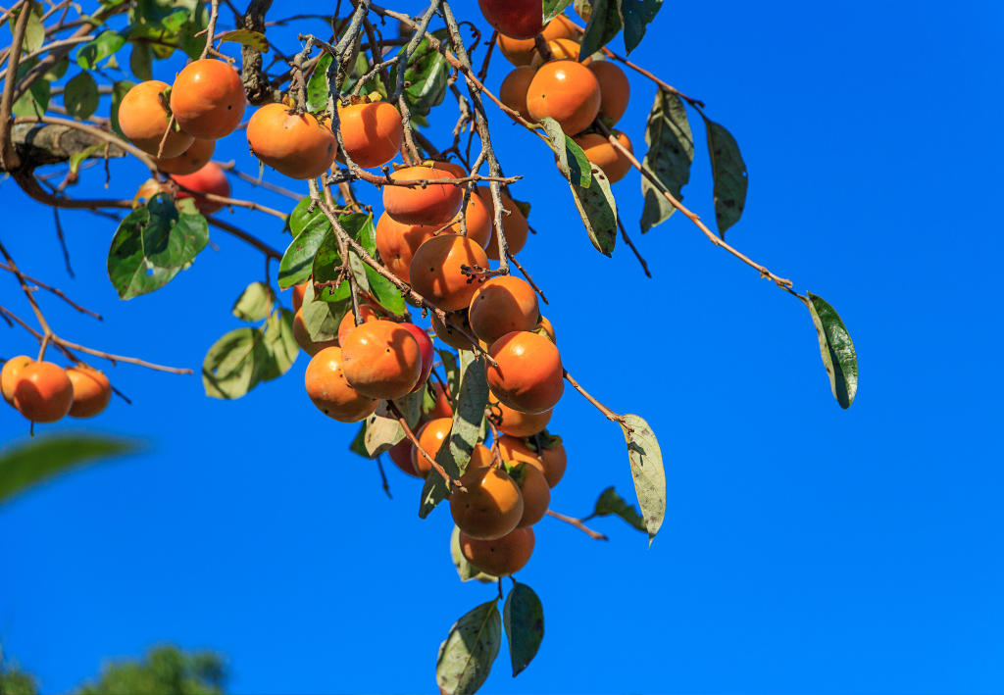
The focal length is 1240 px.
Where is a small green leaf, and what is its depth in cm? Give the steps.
Pixel: (666, 157)
Endpoints: (657, 223), (673, 93)
Apparent span = √((673 − 657)² + (223 − 93)²) = 131 px
True span ≈ 11.7 cm
Depth = focal length × true span ÷ apparent span = 1240 × 11.7 ÷ 131 = 110.7 cm
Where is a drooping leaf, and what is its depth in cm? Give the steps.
Pixel: (459, 431)
Endpoints: (425, 518), (483, 359)
Apparent span = √((483 − 425)² + (518 − 359)²) = 169 px
True span ≈ 11.2 cm
Depth = focal length × true span ÷ apparent span = 1240 × 11.2 ÷ 169 = 82.2 cm
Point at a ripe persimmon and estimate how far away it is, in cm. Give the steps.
Pixel: (291, 141)
Endpoints: (248, 122), (332, 162)
Apparent span = √((332 − 248)² + (162 − 122)²) = 93 px
True span ≈ 6.0 cm
Depth = focal length × true span ÷ apparent span = 1240 × 6.0 ÷ 93 = 80.0 cm
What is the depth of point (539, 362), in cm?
75.7
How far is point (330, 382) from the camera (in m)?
0.805
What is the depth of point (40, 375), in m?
1.206
